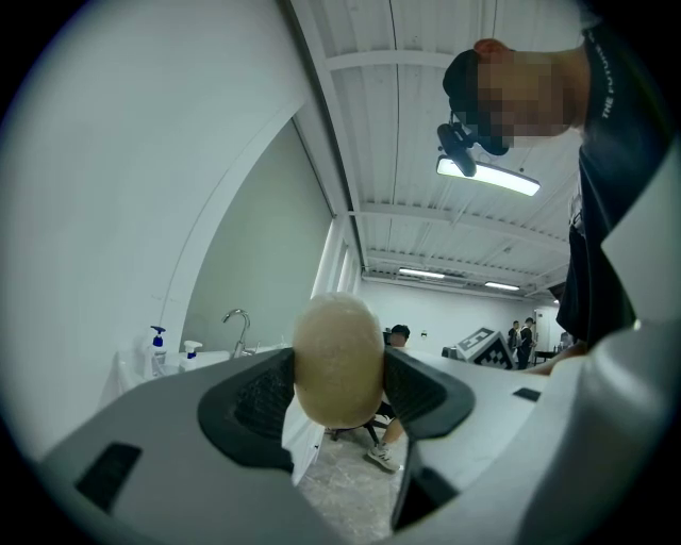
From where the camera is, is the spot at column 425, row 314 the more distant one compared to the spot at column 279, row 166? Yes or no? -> yes
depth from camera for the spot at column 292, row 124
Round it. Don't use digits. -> one hundred five centimetres
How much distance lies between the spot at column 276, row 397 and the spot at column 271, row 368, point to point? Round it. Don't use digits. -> two centimetres
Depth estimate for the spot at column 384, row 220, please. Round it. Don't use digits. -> two hundred seventy-five centimetres
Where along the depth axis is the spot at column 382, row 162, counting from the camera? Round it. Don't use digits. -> one hundred sixty-seven centimetres
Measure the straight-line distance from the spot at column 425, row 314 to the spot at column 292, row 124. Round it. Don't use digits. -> five hundred six centimetres
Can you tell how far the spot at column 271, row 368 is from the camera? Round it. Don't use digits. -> seven centimetres
